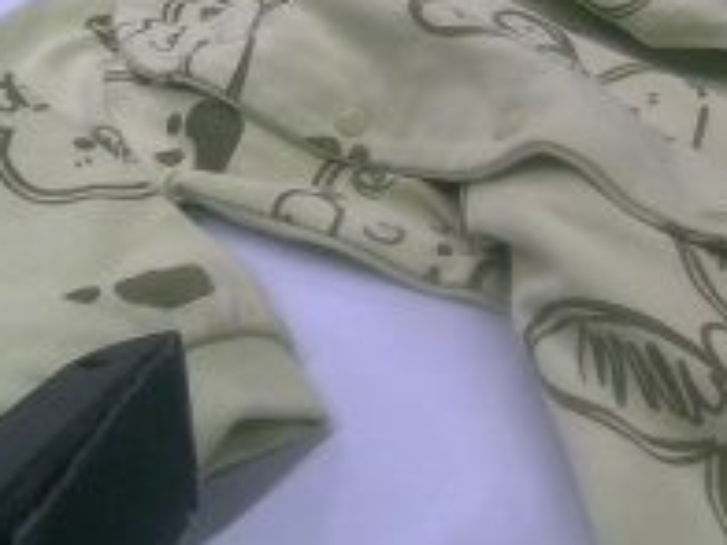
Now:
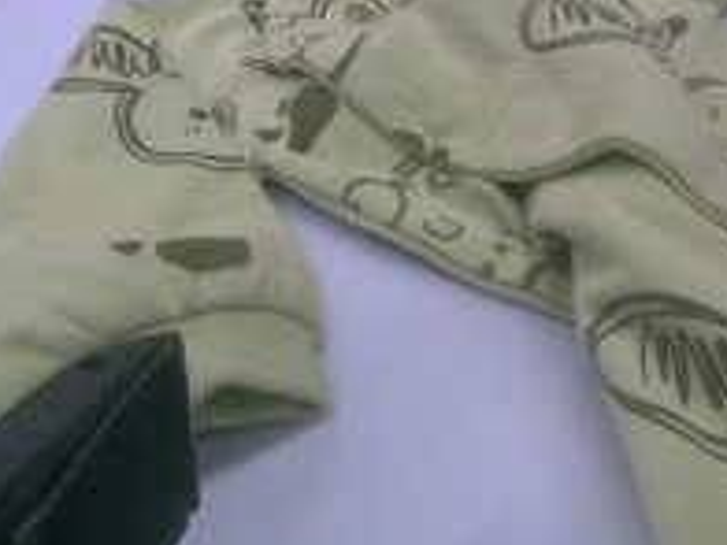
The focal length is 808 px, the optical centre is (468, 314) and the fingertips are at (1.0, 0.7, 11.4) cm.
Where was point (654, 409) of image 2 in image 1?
[593, 407]
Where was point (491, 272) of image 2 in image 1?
[437, 275]
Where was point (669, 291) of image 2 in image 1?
[599, 296]
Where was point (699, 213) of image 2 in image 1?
[629, 213]
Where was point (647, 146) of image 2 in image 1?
[573, 149]
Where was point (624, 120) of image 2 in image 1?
[548, 122]
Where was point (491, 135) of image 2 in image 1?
[410, 129]
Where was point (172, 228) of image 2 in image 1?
[107, 267]
